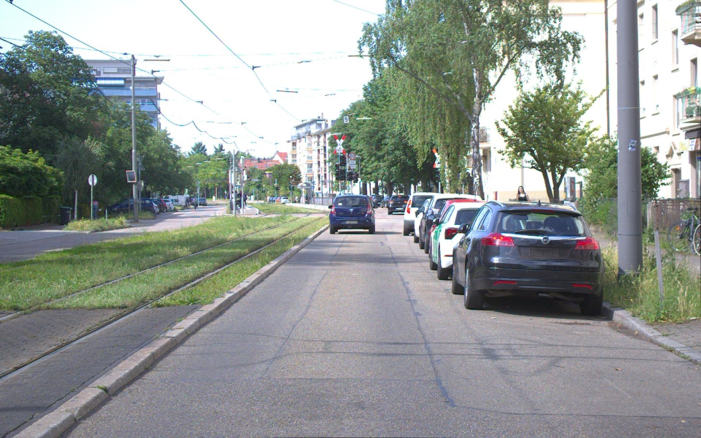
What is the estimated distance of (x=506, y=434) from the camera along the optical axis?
320 inches

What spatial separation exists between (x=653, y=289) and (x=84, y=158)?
66597 millimetres

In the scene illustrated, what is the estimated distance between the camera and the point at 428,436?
8.03 meters

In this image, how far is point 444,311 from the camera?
53.5ft

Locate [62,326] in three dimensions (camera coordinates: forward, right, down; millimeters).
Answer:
(14061, -3210, 1244)

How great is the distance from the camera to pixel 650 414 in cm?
900

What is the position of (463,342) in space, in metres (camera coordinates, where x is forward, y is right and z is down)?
(12.91, 1.19, 1.31)

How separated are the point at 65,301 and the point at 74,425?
28.1ft

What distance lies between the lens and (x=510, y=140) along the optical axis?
68.8 meters

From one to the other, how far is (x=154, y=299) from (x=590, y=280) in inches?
234

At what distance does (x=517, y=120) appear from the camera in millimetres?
68459

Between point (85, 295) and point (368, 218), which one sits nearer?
point (85, 295)

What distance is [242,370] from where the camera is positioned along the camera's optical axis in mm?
10812

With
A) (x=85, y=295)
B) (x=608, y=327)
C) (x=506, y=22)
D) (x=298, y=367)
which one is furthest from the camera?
(x=506, y=22)

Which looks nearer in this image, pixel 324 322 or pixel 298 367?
pixel 298 367

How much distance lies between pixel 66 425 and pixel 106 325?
6.36 meters

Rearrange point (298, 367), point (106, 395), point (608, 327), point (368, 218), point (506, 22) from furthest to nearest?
point (368, 218) > point (506, 22) > point (608, 327) > point (298, 367) > point (106, 395)

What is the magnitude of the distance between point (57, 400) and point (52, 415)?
49 centimetres

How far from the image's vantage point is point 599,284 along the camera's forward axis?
52.1ft

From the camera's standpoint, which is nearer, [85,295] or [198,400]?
[198,400]

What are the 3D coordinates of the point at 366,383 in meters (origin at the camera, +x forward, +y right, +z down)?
(10.13, 0.15, 1.36)

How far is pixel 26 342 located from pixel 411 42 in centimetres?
3326

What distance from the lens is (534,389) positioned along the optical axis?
10055mm
